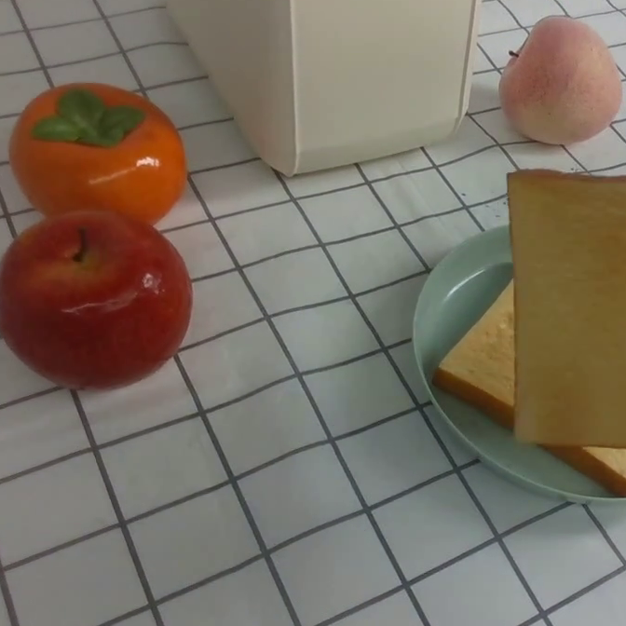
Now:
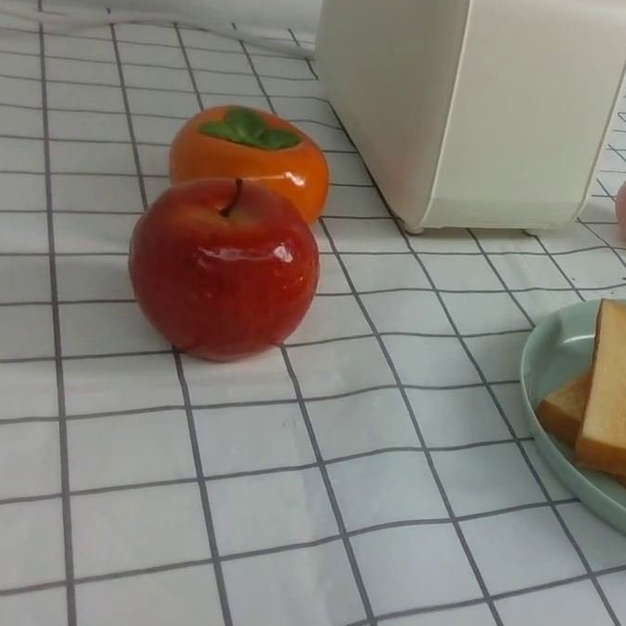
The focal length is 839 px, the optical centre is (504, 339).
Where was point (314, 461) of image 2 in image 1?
[226, 479]
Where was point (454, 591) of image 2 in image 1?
[374, 585]
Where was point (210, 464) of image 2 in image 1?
[128, 505]
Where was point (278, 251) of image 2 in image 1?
[145, 280]
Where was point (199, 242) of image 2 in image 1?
[59, 303]
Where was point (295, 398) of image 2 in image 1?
[196, 411]
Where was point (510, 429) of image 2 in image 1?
[411, 396]
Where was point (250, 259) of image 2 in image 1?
[113, 308]
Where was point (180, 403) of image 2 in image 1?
[86, 446]
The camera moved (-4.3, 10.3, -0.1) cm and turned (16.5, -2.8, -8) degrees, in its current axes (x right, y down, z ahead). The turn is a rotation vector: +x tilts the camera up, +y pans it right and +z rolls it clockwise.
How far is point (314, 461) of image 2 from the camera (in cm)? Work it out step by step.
Match in image 1: (226, 479)
Lens distortion: small
Without the rotation = (226, 479) rotated by (-16.5, 2.8, 8) degrees = (213, 700)
Shift in y = 700 - 461 = 239 px
Pixels from centre = 700 - 339 = 361 px
Depth = (focal length * move down - pixels from centre * move ahead) / shift = (839 * 10.3 - 361 * (-0.1)) / 239 = (8641.7 - (-36.1)) / 239 = 8677.8 / 239 = 36.3 cm
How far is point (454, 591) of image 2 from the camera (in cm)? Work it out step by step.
Match in image 1: (374, 585)
Lens distortion: small
Without the rotation = (374, 585) rotated by (-16.5, 2.8, 8) degrees = (345, 854)
Shift in y = 854 - 591 = 263 px
Pixels from centre = 854 - 339 = 515 px
Depth = (focal length * move down - pixels from centre * move ahead) / shift = (839 * 10.3 - 515 * (-0.1)) / 263 = (8641.7 - (-51.5)) / 263 = 8693.2 / 263 = 33.1 cm
